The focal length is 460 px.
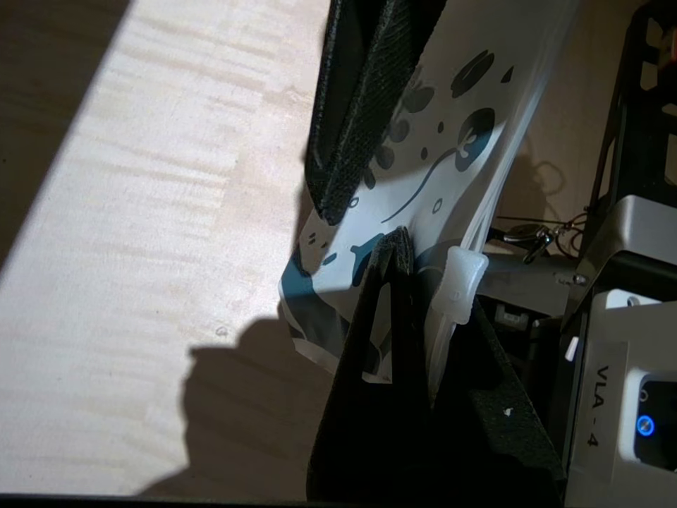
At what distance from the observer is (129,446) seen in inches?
7.93

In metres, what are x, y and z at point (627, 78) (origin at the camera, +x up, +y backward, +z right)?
(0.166, -0.416, 0.274)

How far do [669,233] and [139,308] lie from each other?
39.9cm

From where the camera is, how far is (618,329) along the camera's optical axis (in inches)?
12.96

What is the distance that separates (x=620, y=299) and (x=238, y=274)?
12.01 inches

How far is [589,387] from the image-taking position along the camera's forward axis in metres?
0.343

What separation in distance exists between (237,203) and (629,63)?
16.23 inches

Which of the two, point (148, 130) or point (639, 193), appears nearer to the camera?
point (148, 130)

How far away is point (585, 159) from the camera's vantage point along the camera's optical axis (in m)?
1.187

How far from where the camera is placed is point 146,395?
0.207 m

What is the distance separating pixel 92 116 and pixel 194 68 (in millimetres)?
55

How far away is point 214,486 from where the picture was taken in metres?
0.203

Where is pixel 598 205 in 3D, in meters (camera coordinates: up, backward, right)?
(0.045, -0.409, 0.241)

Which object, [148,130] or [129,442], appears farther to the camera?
[148,130]

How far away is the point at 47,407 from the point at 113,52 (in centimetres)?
17.0

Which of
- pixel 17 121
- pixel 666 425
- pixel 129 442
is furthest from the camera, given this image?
pixel 666 425

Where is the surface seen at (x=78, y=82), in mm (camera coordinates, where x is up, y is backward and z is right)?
(84, -233, -126)

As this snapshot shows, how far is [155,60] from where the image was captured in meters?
0.241

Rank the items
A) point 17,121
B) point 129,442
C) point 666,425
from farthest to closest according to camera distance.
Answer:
point 666,425 → point 17,121 → point 129,442

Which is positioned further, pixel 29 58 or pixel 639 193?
pixel 639 193

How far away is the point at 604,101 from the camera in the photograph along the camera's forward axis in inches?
48.47

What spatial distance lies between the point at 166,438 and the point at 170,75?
6.91 inches

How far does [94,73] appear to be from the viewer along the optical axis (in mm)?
235
